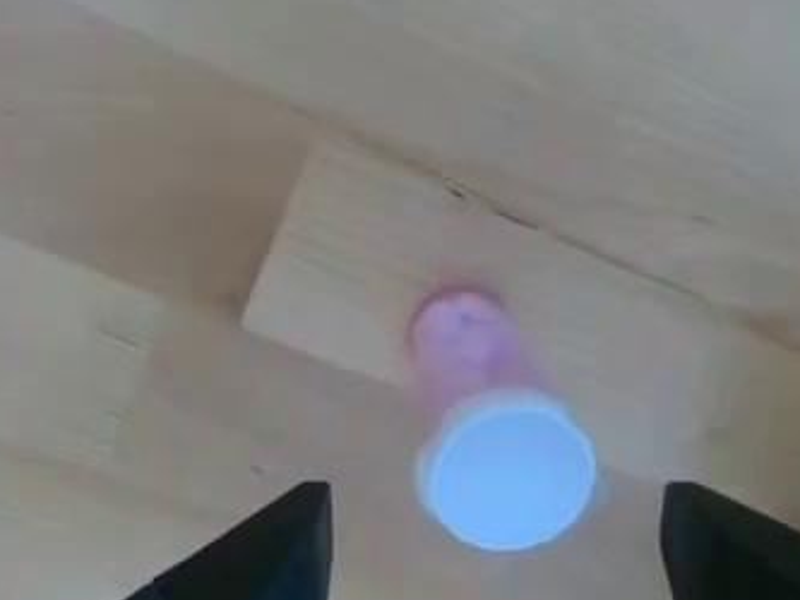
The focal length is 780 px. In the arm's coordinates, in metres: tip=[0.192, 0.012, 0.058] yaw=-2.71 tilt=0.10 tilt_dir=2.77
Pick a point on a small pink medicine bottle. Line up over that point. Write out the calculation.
Small pink medicine bottle: pixel (508, 459)
Where the gripper would land: (504, 464)
Gap right in the picture ≈ 0.000 m
Gap up in the picture ≈ 0.001 m
Picture right, in the arm's axes = (cos(yaw), sin(yaw)) = (cos(-2.71), sin(-2.71)) = (-0.908, -0.418)
Picture up, in the arm's axes = (-sin(yaw), cos(yaw)) = (0.418, -0.908)
Move = gap right × picture right + gap up × picture up = 0.000 × (-0.908, -0.418) + 0.001 × (0.418, -0.908) = (0.000, -0.001) m
Goal = tip + move = (0.192, 0.012) + (0.000, -0.001) = (0.192, 0.011) m
Length of the move = √(0.000² + (-0.001)²) = 0.001 m
Lined up before the move (within 0.02 m)? 0.001 < 0.02, so yes
